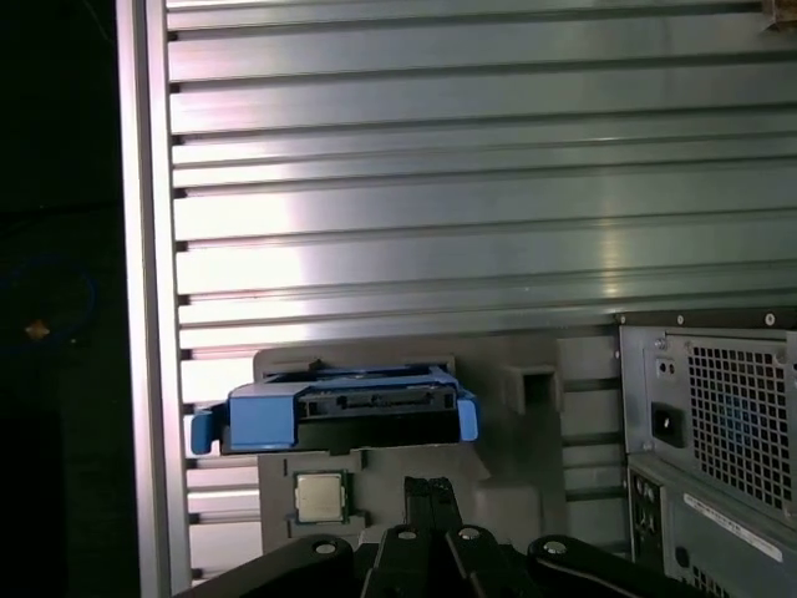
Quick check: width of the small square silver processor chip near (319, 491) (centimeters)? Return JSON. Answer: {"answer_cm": 3.4}
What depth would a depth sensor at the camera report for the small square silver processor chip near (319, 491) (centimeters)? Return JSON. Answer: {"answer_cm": 33.6}
